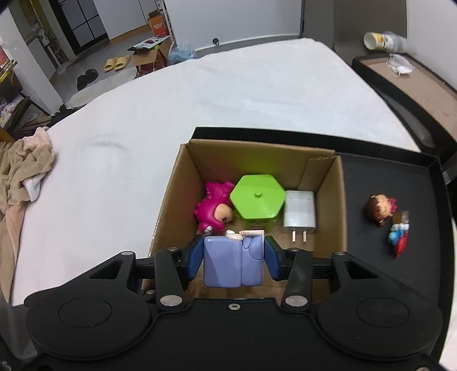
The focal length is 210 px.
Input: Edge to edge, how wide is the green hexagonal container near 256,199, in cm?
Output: 5.6
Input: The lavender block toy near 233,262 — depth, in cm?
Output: 12.6
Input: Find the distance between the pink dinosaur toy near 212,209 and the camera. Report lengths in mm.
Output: 226
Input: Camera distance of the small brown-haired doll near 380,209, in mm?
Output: 218
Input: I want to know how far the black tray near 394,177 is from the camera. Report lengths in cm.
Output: 26.2
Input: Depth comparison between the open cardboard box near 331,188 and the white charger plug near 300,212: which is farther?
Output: white charger plug
